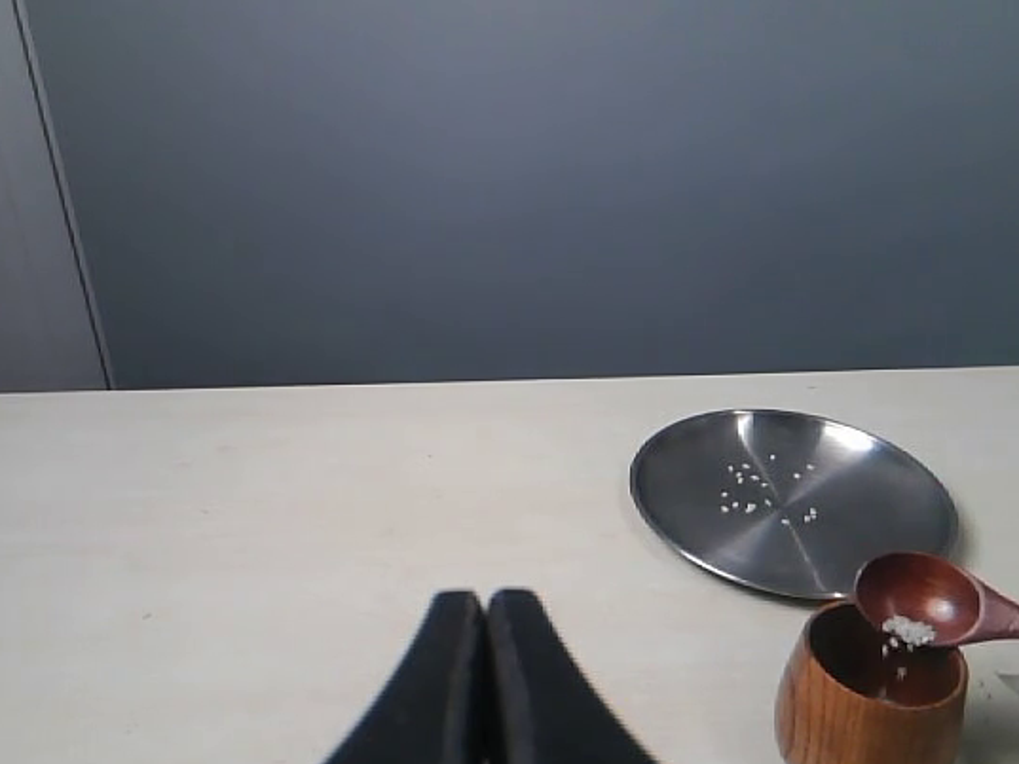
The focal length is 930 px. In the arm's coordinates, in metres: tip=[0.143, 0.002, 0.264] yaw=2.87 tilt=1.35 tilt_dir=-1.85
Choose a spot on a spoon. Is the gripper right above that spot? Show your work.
Spoon: pixel (917, 586)
Where the gripper would land: below the picture
Error right in the picture ≈ 0.205 m
Error up in the picture ≈ 0.230 m
Picture right, in the arm's axes = (cos(yaw), sin(yaw)) = (cos(2.87), sin(2.87)) = (-0.963, 0.268)
Picture up, in the arm's axes = (-sin(yaw), cos(yaw)) = (-0.268, -0.963)
Move = error right × picture right + error up × picture up = 0.205 × (-0.963, 0.268) + 0.230 × (-0.268, -0.963) = (-0.259, -0.167) m
Target = tip + move = (0.143, 0.002) + (-0.259, -0.167) = (-0.116, -0.165) m
Distance to move = √((-0.259)² + (-0.167)²) = 0.308 m
Lined up (within 0.02 m)? 0.308 ≥ 0.02, so no
